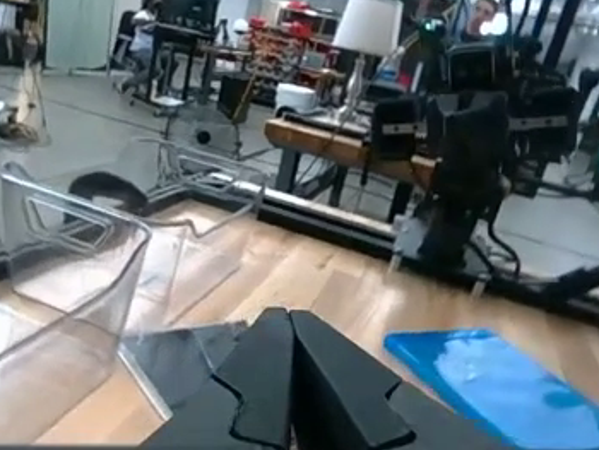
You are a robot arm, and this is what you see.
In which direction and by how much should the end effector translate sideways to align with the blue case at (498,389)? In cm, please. 20.7 cm right
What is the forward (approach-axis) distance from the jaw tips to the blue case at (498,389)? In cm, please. 30.8 cm
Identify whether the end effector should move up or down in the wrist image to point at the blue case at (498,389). Down
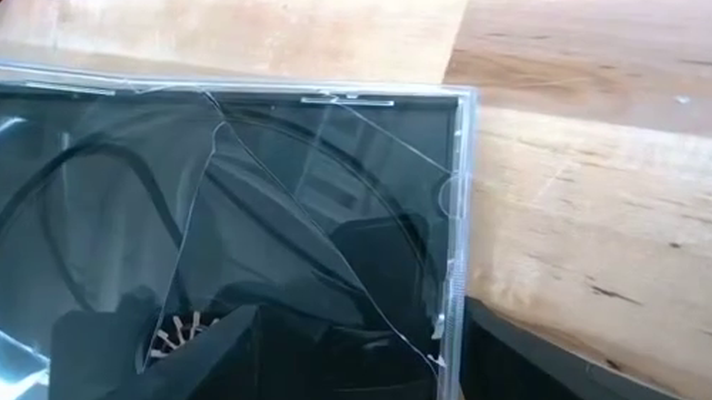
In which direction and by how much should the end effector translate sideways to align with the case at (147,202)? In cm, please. 5.6 cm left
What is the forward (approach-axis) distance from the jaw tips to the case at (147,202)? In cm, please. 2.2 cm
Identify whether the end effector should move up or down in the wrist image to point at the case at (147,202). Up
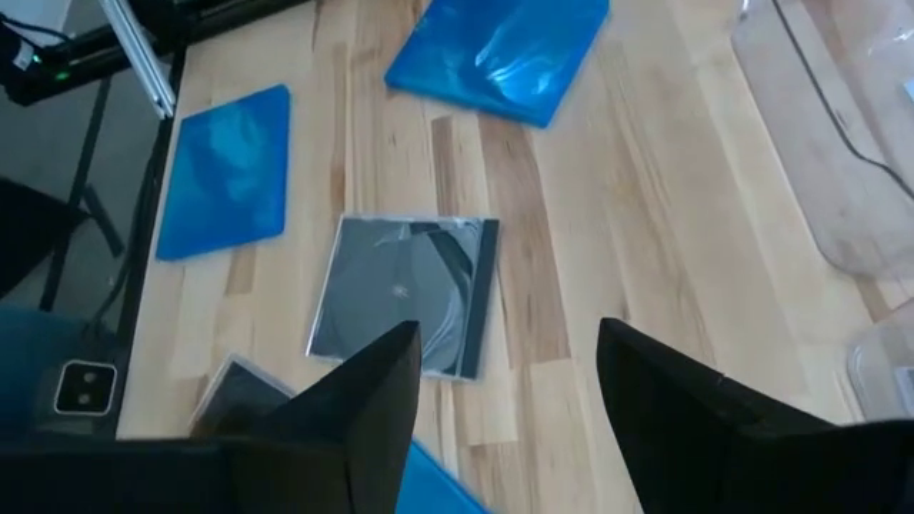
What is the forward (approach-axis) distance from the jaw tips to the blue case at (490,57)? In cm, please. 36.8 cm
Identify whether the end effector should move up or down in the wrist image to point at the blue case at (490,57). Up
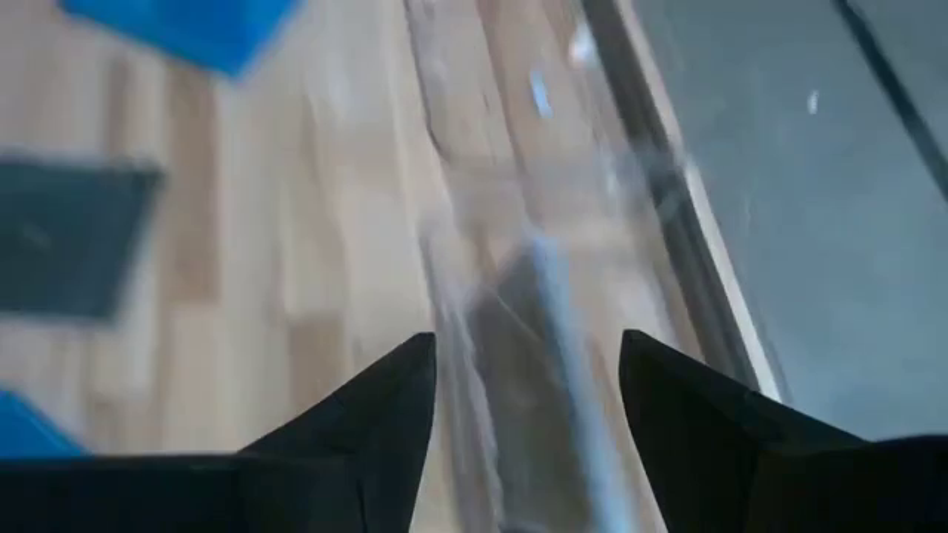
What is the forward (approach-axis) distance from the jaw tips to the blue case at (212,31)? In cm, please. 34.4 cm
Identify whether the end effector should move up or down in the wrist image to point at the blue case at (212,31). Up
